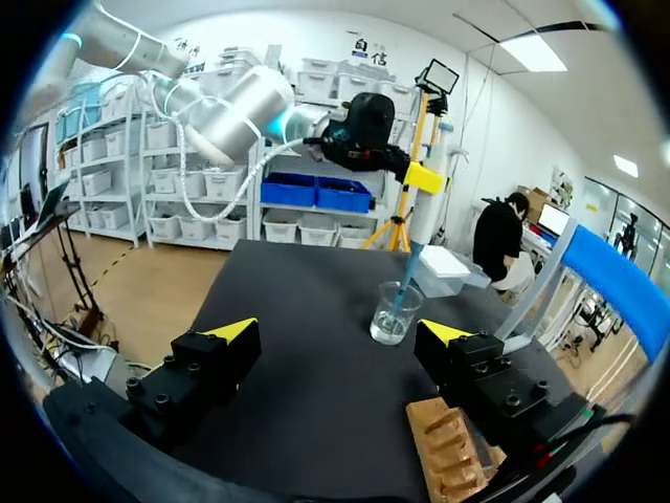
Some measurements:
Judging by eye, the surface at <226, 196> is 4.9 ft from the camera.
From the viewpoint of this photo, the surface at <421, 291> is 1.5 ft away.
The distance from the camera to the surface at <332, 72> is 4.4 ft.
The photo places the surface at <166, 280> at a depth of 4.4 ft.
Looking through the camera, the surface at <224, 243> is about 5.8 ft away.
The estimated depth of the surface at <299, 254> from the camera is 1.8 ft.
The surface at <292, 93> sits 1.0 ft from the camera.
